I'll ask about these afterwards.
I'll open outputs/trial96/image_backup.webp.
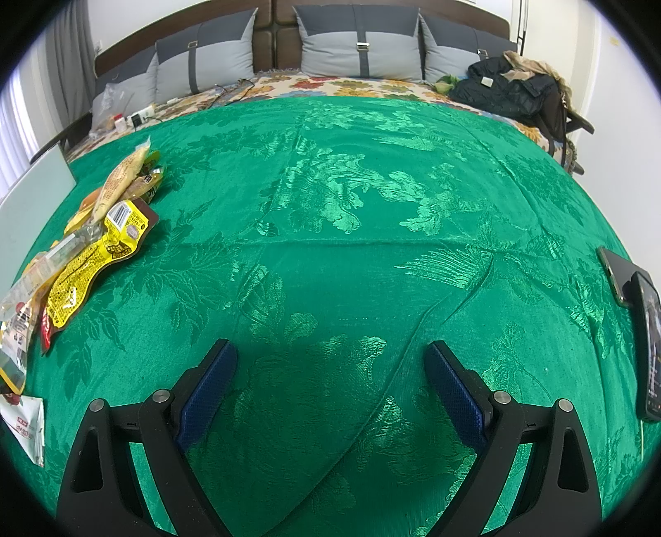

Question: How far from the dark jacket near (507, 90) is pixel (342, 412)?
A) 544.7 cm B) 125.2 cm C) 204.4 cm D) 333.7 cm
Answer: B

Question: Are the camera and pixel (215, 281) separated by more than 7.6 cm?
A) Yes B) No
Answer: A

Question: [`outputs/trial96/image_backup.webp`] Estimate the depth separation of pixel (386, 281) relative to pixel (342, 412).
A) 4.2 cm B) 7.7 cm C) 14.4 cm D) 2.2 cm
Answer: A

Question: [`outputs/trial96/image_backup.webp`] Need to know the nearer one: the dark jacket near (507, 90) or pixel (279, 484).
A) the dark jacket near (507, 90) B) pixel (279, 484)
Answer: B

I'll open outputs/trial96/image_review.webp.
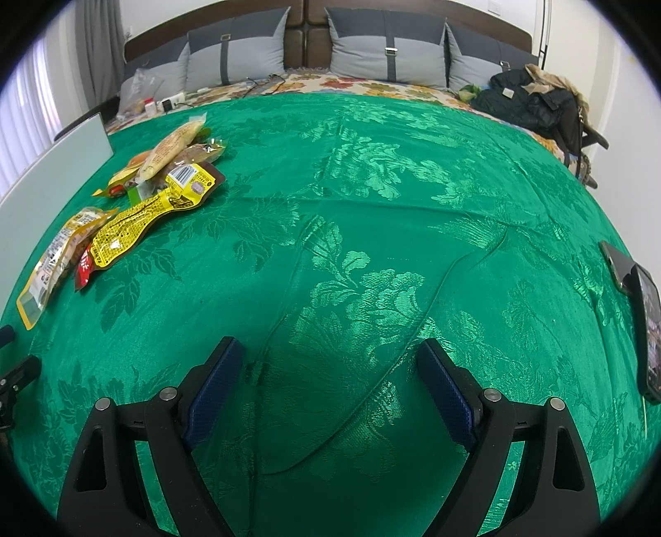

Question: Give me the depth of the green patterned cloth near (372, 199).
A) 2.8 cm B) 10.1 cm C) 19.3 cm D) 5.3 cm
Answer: C

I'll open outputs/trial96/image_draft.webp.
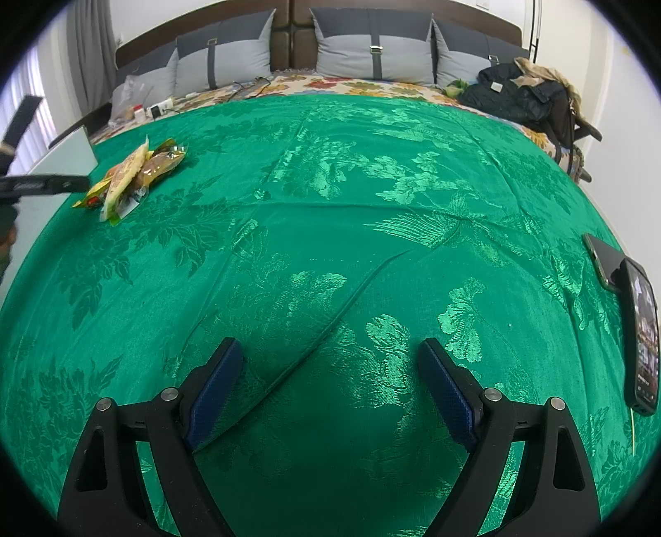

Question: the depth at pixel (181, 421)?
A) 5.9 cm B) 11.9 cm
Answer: A

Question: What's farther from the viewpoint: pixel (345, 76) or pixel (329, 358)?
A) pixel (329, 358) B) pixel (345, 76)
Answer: B

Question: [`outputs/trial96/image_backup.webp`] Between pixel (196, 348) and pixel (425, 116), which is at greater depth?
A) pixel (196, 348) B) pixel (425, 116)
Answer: B

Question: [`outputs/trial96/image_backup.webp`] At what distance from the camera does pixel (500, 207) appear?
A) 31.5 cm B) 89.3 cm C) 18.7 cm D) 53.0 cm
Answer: C

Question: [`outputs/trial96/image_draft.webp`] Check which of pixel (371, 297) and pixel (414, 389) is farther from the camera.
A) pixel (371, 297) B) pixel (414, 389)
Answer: A

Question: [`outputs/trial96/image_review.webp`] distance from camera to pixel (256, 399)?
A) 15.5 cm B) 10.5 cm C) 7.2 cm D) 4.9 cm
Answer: B

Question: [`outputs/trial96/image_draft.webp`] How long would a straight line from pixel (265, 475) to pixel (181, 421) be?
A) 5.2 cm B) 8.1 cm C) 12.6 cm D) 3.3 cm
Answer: A

